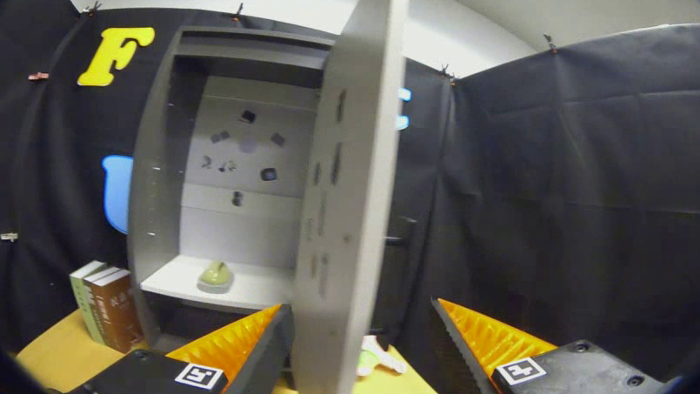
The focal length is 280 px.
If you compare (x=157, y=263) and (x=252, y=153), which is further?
(x=252, y=153)

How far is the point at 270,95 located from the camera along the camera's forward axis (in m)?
0.754

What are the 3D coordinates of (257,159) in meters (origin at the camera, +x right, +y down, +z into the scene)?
(-0.255, -0.116, 0.752)

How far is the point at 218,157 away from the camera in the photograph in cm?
72.2

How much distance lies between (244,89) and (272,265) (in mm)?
584

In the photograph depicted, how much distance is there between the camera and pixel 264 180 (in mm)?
758

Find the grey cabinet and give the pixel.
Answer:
(163, 150)

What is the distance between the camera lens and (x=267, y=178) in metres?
0.759

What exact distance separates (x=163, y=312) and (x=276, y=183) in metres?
0.508

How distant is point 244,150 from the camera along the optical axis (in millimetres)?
742

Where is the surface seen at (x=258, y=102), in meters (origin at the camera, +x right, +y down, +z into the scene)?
(-0.264, -0.308, 0.746)

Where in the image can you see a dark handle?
(400, 240)

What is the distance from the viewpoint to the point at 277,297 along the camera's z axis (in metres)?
0.572

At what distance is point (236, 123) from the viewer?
73.1cm

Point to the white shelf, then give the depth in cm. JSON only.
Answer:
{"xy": [250, 290], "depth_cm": 58.6}

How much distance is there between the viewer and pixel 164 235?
59.2cm

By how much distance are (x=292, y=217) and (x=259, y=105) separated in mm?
375

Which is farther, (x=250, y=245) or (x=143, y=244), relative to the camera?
(x=250, y=245)

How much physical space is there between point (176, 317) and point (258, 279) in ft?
0.938
